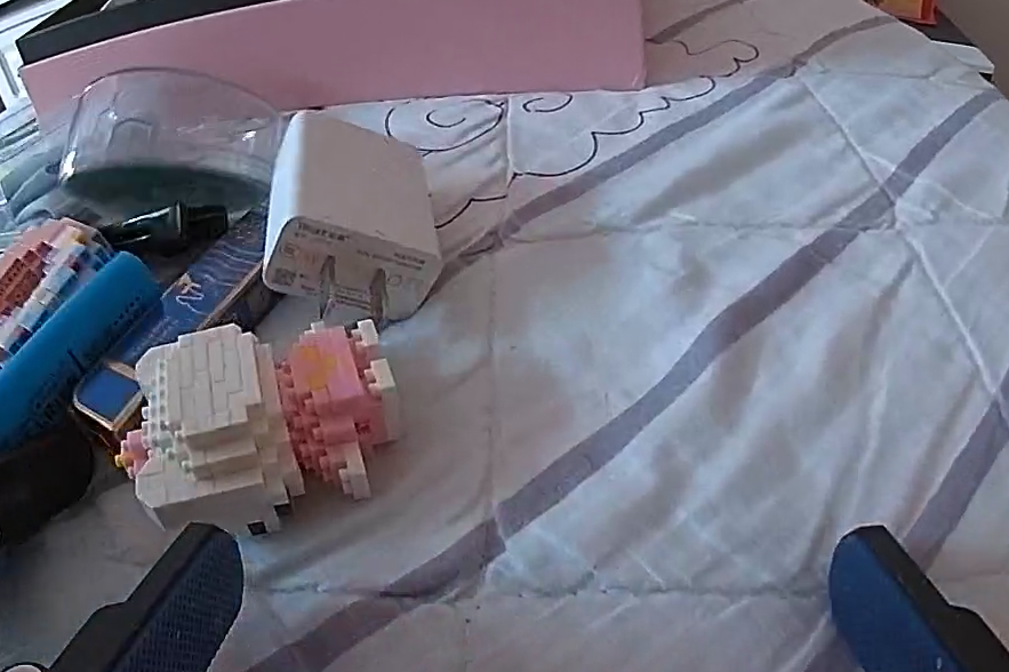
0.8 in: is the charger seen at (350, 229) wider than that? Yes
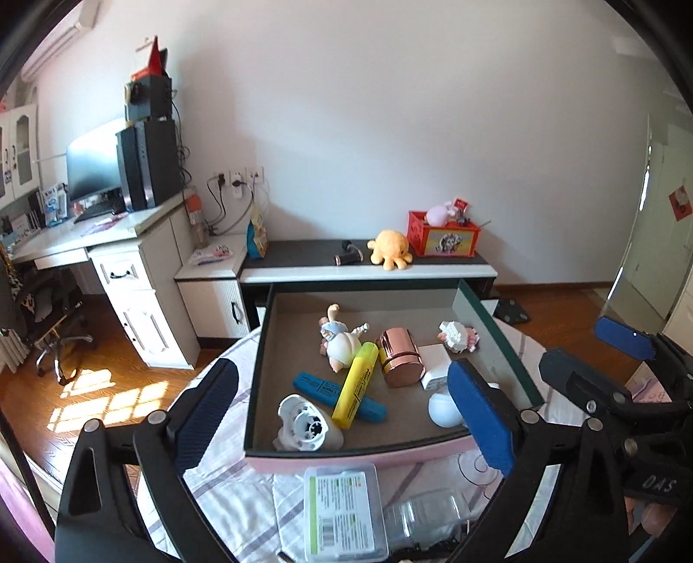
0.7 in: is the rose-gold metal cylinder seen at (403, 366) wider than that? Yes
